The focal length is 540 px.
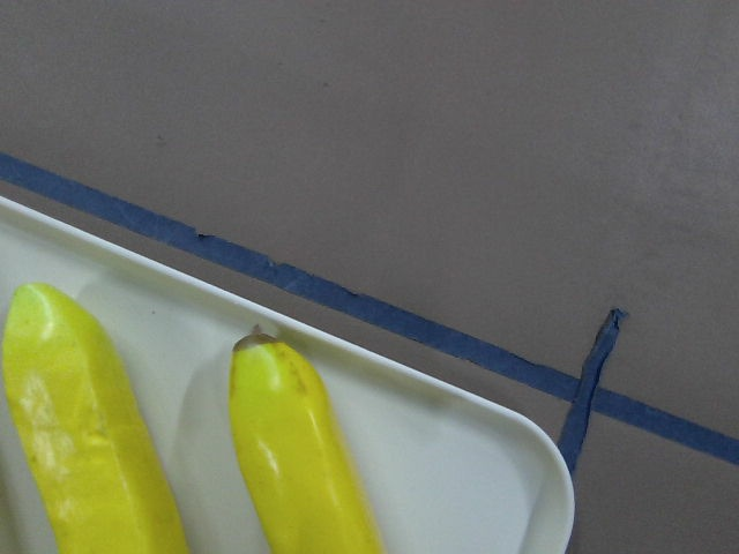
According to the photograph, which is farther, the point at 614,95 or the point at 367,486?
the point at 614,95

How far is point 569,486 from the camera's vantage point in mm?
196

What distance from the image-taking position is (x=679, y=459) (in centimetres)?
21.1

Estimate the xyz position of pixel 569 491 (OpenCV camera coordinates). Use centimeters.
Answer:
(7.3, 7.7, 19.6)

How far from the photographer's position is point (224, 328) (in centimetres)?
20.4

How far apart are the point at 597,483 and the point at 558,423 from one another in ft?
0.088

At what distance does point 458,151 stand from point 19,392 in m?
0.182

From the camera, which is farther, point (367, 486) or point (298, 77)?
point (298, 77)

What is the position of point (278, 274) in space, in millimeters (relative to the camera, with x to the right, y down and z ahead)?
(-36, -2, 210)

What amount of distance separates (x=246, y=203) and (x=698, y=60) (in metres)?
0.206

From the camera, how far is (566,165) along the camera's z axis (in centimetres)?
22.5

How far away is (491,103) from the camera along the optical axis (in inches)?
8.91

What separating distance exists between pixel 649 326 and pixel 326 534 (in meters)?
0.149

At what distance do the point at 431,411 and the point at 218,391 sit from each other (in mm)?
80

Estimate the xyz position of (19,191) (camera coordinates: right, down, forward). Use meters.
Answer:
(-0.136, -0.035, 0.208)

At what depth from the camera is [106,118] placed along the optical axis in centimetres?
21.4

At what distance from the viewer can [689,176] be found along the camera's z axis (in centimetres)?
22.8

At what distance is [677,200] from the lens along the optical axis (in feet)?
0.742

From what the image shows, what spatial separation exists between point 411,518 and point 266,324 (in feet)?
0.294

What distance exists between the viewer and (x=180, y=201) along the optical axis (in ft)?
0.694
